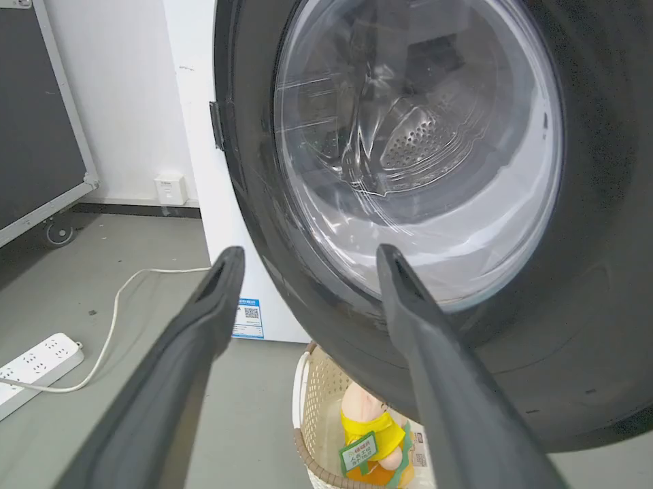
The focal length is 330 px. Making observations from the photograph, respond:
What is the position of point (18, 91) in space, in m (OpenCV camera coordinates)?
(-0.800, -0.398, 0.794)

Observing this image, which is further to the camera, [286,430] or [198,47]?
[286,430]

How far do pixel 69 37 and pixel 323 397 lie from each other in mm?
1174

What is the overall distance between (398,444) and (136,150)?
111.6 centimetres

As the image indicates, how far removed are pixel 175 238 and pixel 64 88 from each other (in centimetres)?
54.9

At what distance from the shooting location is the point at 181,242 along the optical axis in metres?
1.061

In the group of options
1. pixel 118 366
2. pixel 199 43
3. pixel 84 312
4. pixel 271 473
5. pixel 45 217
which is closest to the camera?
pixel 199 43

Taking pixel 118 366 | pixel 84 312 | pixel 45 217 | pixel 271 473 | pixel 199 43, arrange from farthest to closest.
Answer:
1. pixel 45 217
2. pixel 84 312
3. pixel 118 366
4. pixel 271 473
5. pixel 199 43

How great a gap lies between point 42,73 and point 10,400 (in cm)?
84.2

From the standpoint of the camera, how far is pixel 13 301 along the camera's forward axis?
0.824 meters

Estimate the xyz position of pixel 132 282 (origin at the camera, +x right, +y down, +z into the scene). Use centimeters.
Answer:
(-53.3, 10.6, 89.1)

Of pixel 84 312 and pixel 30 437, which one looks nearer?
pixel 30 437

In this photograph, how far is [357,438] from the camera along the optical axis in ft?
1.407

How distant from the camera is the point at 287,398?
60.8cm

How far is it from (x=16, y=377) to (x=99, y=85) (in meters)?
0.828

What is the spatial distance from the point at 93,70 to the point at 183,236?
0.563m

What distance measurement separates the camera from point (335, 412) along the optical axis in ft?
1.874

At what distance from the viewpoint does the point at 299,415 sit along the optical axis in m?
0.417

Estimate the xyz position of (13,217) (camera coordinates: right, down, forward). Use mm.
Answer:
(-823, -70, 818)

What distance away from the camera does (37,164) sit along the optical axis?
2.857 feet

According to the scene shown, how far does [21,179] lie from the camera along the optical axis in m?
0.831

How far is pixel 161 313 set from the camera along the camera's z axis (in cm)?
79.1

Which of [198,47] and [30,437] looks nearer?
[198,47]
